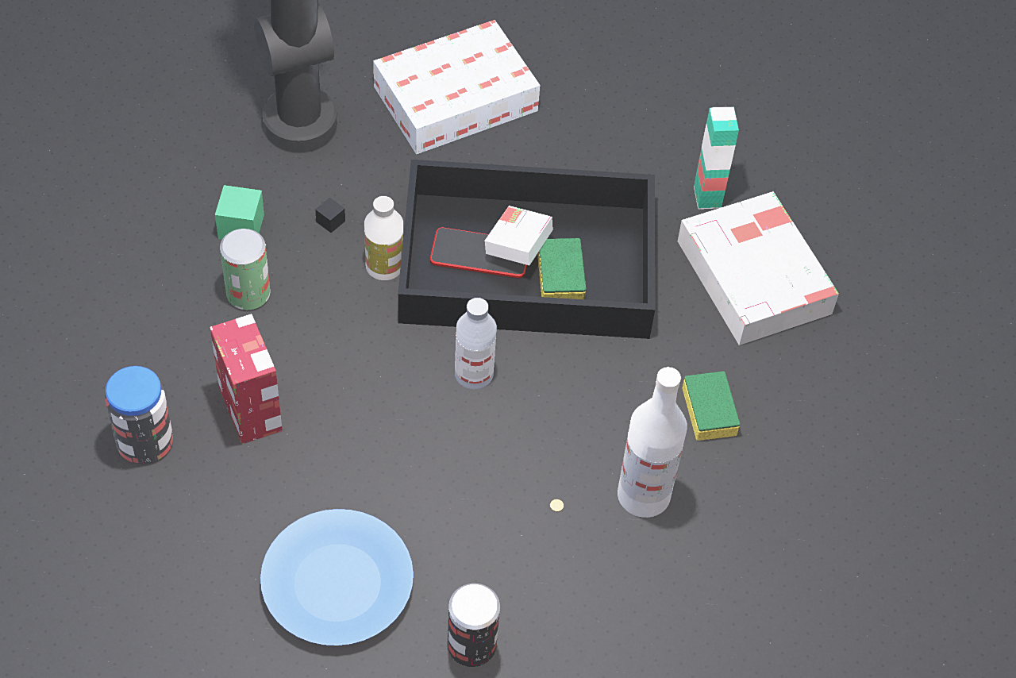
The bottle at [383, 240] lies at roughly 2.7 m from the camera.
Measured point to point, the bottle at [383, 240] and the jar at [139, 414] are 0.5 m apart.
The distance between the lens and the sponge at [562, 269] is 2.8 m.
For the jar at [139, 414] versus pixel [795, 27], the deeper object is pixel [795, 27].
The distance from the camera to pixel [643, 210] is 2.9 m.
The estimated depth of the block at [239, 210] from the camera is 2.8 m.
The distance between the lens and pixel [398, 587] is 2.5 m.
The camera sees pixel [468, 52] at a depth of 3.0 m.
